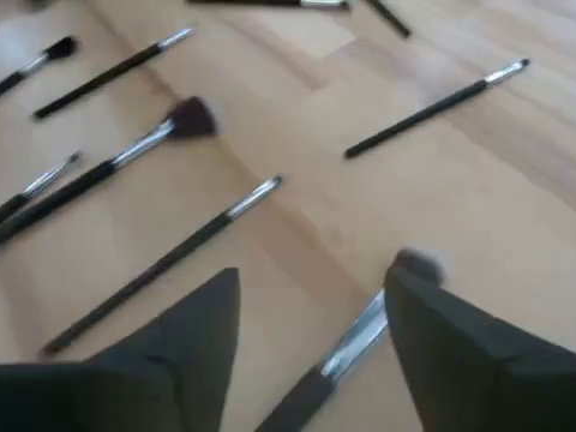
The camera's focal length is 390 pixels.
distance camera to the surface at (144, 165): 9 in
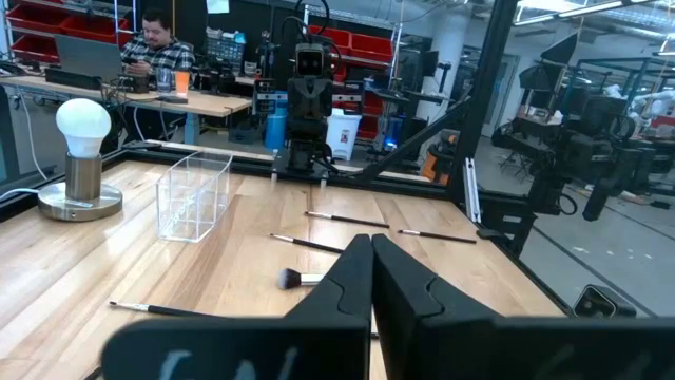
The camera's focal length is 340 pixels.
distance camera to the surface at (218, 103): 80 in
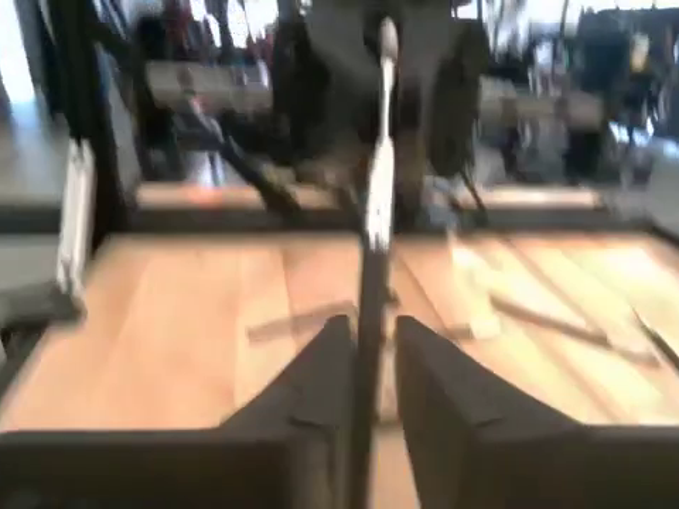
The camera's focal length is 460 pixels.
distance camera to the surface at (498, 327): 16 in
